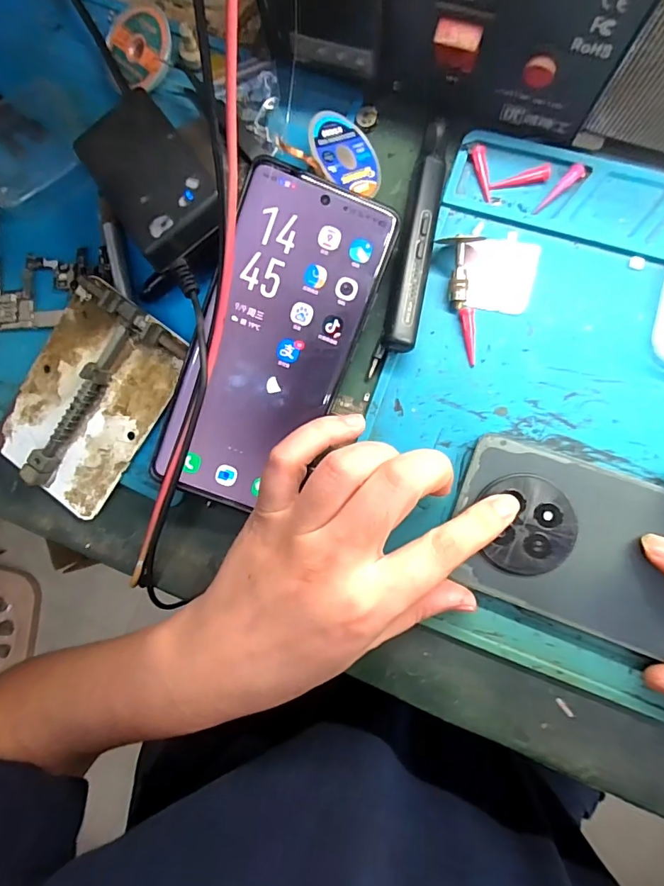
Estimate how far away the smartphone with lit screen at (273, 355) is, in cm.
23.0
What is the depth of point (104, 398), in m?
0.24
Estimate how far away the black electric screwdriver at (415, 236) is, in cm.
23.5
